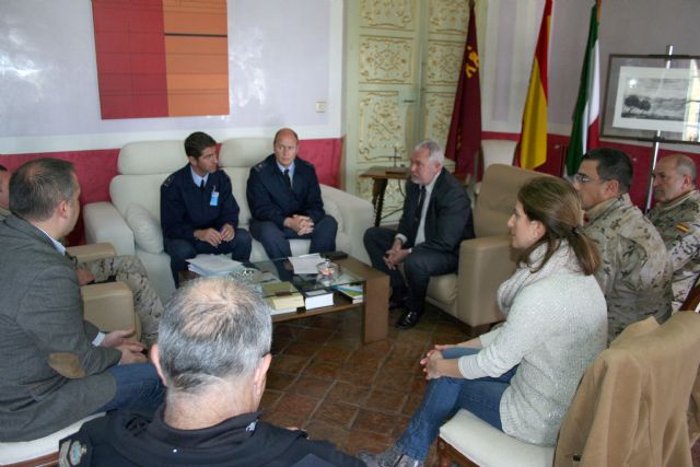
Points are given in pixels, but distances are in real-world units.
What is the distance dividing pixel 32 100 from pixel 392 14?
3.05 metres

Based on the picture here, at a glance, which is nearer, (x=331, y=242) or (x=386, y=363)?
(x=386, y=363)

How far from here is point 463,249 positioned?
3221mm

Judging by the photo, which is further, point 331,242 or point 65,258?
point 331,242

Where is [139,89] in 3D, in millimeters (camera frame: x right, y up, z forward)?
(-1476, 1012, 4125)

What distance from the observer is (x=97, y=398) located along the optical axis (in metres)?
1.72

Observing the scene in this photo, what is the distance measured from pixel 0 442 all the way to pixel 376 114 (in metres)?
4.30

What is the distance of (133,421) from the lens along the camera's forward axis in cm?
106

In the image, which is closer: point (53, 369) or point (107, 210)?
point (53, 369)

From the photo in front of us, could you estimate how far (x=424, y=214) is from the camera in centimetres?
356

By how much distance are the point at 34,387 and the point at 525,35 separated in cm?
526

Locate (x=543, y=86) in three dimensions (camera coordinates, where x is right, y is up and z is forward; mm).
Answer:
(1715, 1302, 5227)

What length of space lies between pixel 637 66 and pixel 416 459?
13.1 ft

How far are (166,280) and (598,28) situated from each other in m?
4.12

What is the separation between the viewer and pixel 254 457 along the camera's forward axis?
0.95m

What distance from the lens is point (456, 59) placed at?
5.75m

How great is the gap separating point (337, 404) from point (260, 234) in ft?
4.79

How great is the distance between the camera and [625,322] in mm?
2406

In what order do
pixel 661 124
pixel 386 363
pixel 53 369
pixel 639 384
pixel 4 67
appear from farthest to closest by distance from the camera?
pixel 661 124, pixel 4 67, pixel 386 363, pixel 53 369, pixel 639 384

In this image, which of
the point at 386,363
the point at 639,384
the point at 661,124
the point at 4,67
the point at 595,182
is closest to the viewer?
the point at 639,384

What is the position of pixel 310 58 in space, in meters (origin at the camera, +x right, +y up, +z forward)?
(-0.33, 1.43, 4.82)

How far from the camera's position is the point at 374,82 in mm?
5309

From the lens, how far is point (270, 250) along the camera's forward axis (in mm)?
3740
